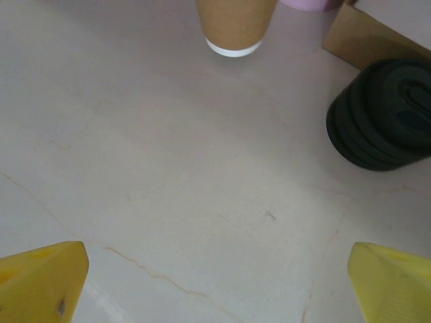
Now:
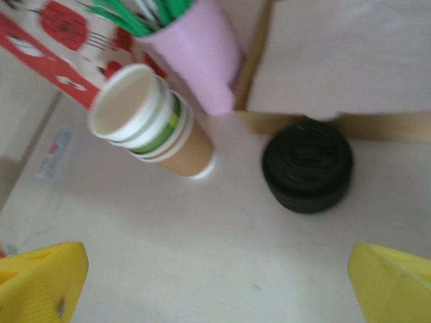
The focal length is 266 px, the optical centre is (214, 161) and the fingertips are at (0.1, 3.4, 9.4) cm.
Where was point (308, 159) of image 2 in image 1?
[420, 106]
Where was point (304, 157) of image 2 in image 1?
[416, 101]
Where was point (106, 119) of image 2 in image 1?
out of view
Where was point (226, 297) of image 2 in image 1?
[228, 212]
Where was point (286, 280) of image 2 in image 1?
[308, 220]
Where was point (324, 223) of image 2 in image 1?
[371, 181]
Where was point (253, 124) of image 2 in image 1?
[342, 37]
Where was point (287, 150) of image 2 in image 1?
[404, 83]
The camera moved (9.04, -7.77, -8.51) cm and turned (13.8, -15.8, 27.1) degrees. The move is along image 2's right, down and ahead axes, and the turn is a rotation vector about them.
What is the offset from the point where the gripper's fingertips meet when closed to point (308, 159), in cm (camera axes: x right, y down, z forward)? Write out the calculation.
Same point in image 1: (420, 106)
Lens distortion: small
Corrected for the turn = (420, 106) rotated by (-13.8, 15.8, -27.1) degrees = (497, 39)
Shift in x = 497 - 308 = 189 px
Pixels from centre = 497 - 214 = 283 px
Depth = (focal length × move right - pixels from centre × move ahead) / shift = (266 × 9.04 - 283 × (-8.51)) / 189 = (2404.64 - (-2408.33)) / 189 = 4812.97 / 189 = 25.5 cm
Right of the camera = (x - centre x) × depth / focal length = (308 - 214) × 25.5 / 266 = 9.0 cm
Down from the camera = (y - centre y) × depth / focal length = (159 - 161) × 25.5 / 266 = -0.2 cm
Offset = (right, down, depth) - fingertips = (9.0, -0.2, 25.5) - (0.1, 3.4, 9.4) = (8.9, -3.6, 16.1) cm
If I closed now, would that point be between the fingertips? no
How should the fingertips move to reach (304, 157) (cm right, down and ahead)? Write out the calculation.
Same point in image 1: (416, 101)
Lens distortion: small
Corrected for the turn = (416, 101) rotated by (-13.8, 15.8, -27.1) degrees = (488, 37)
Shift in x = 488 - 304 = 184 px
Pixels from centre = 488 - 214 = 274 px
Depth = (focal length × move right - pixels from centre × move ahead) / shift = (266 × 9.04 - 274 × (-8.51)) / 184 = (2404.64 - (-2331.74)) / 184 = 4736.38 / 184 = 25.7 cm
Right of the camera = (x - centre x) × depth / focal length = (304 - 214) × 25.7 / 266 = 8.7 cm
Down from the camera = (y - centre y) × depth / focal length = (157 - 161) × 25.7 / 266 = -0.4 cm
Offset = (right, down, depth) - fingertips = (8.7, -0.4, 25.7) - (0.1, 3.4, 9.4) = (8.6, -3.8, 16.3) cm
If I closed now, would that point be between the fingertips? no
